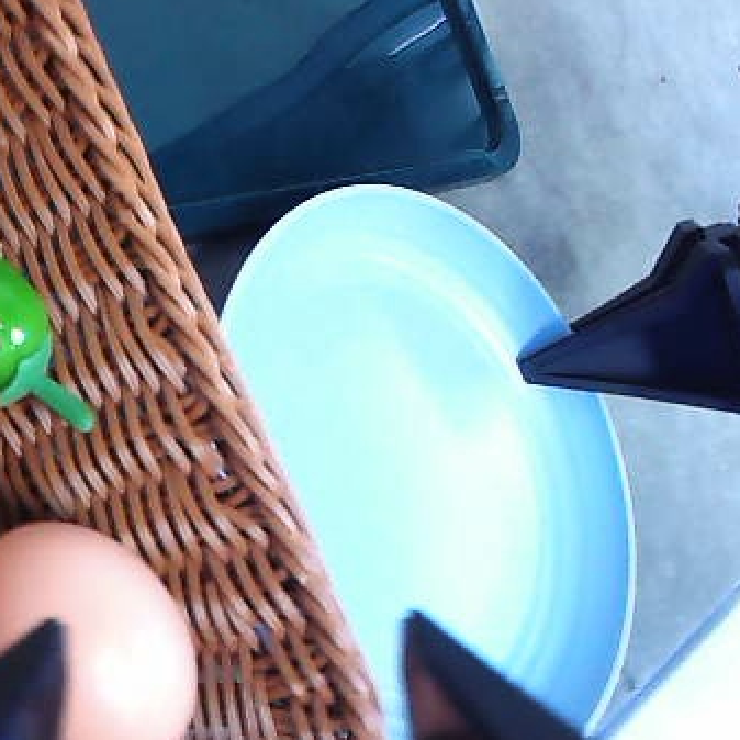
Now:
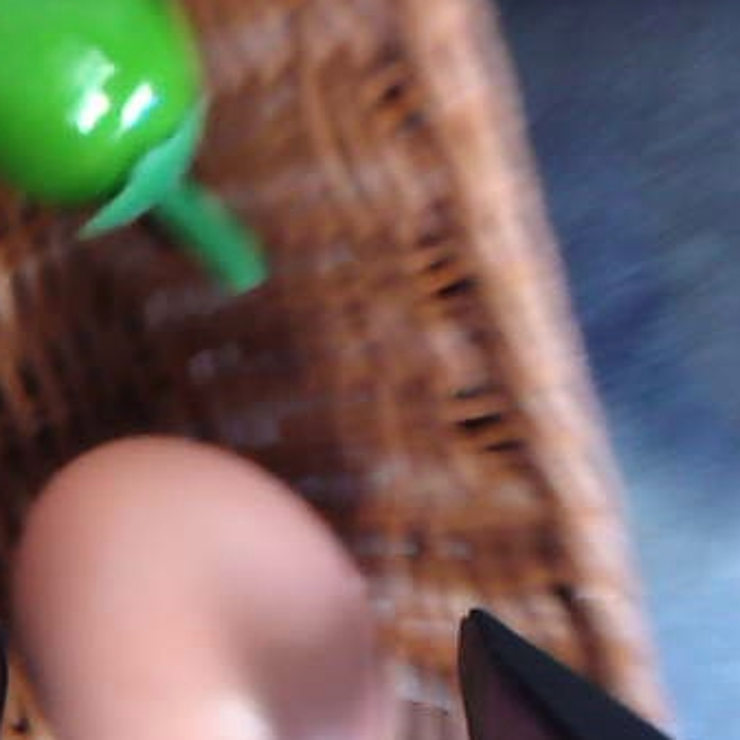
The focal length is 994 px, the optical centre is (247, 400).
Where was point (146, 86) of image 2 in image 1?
[19, 328]
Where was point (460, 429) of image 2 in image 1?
[216, 499]
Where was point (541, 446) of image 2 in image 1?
[258, 501]
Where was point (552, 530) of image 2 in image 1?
[274, 550]
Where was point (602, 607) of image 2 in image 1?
[308, 591]
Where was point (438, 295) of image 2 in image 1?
[193, 424]
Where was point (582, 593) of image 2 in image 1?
[296, 584]
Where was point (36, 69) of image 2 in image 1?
out of view
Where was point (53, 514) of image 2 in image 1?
out of view
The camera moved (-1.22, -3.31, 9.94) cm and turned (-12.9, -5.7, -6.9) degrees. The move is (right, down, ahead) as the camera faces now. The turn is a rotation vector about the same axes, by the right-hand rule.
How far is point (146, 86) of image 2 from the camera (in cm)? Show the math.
Match in image 1: (19, 328)
Lens distortion: small
With the camera's turn undone = (19, 328) rotated by (12.9, 5.7, 6.9) degrees = (138, 77)
Shift in y = 77 - 86 = -9 px, too small to triangulate
Estimated depth ≈ 11.5 cm
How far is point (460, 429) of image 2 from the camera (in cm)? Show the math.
Match in image 1: (216, 499)
Lens distortion: small
With the camera's turn undone = (216, 499) rotated by (12.9, 5.7, 6.9) degrees = (317, 276)
Shift in y = 276 - 429 = -153 px
Pixels from centre = 276 - 400 = -124 px
Depth = (focal length * move down - pixels from centre * move ahead) / shift = (994 * (-3.31) - (-124) * 9.94) / (-153) = (-3290.14 - (-1232.56)) / (-153) = -2057.58 / (-153) = 13.4 cm
